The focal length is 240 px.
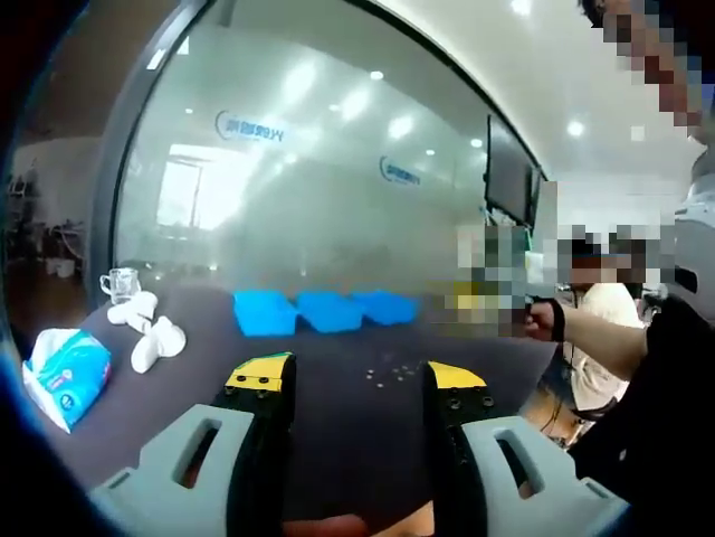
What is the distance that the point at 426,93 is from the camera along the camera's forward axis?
1.038m

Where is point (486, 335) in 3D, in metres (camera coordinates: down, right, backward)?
(0.206, 0.333, -0.559)

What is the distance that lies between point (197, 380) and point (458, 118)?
1668 millimetres

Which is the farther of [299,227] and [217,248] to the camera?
[299,227]

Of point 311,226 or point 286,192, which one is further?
point 311,226

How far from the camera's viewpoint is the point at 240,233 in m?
0.654

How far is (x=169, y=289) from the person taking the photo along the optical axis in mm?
534

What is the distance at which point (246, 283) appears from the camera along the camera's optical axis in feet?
2.247

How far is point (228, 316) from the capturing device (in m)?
0.485

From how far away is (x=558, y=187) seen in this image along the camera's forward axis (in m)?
2.631

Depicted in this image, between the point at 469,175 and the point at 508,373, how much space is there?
129.9 centimetres

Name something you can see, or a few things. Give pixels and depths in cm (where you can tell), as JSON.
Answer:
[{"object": "frosted glass wall", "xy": [313, 169]}, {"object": "dark table", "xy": [336, 446], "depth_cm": 18.4}, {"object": "blue-and-white tissue pack", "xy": [64, 375]}, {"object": "small clear glass", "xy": [120, 282]}]

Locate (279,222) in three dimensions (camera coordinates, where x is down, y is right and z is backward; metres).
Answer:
(-0.119, -0.270, -0.724)

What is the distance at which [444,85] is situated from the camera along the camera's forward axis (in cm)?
112.6

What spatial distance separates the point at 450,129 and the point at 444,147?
16.6cm

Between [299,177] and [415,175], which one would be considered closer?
[299,177]

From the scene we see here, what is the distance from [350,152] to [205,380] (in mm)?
840

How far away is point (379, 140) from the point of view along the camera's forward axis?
0.902 metres
